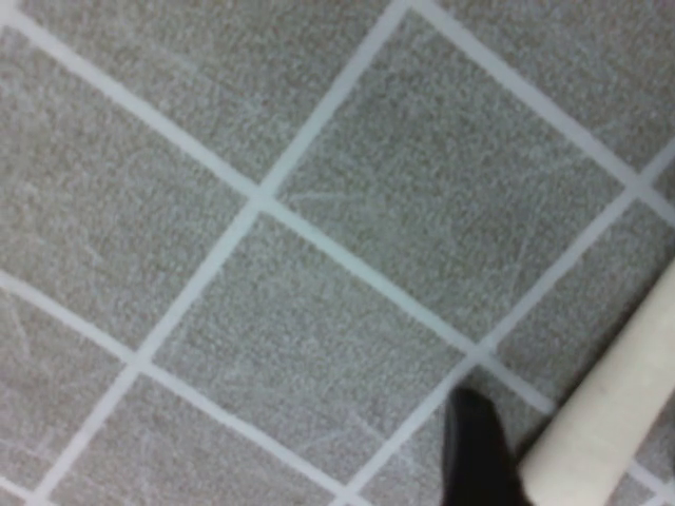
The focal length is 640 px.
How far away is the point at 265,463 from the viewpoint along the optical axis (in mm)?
131

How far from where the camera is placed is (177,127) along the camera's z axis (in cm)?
11.1

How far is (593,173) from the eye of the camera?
0.113 metres

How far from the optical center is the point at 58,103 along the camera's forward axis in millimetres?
110

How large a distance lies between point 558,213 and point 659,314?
2.5 centimetres

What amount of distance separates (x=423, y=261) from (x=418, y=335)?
1.5 centimetres

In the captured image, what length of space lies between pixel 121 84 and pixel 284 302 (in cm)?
4.7

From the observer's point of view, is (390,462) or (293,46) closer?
(293,46)

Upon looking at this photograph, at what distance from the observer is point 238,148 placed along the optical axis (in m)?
0.112

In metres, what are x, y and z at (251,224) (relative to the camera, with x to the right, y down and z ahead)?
(-0.015, -0.008, 0.116)

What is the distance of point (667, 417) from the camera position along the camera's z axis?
12.7 cm

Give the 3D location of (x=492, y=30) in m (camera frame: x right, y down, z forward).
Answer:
(0.026, -0.039, 0.106)

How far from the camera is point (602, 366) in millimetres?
119

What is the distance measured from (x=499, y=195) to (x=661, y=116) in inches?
1.17

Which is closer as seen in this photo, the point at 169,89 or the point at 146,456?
the point at 169,89

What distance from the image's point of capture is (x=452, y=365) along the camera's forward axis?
12.4cm

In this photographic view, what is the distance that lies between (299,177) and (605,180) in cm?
5.4

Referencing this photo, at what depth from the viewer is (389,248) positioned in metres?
0.118

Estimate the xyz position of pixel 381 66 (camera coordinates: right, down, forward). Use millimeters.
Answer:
(8, -34, 108)
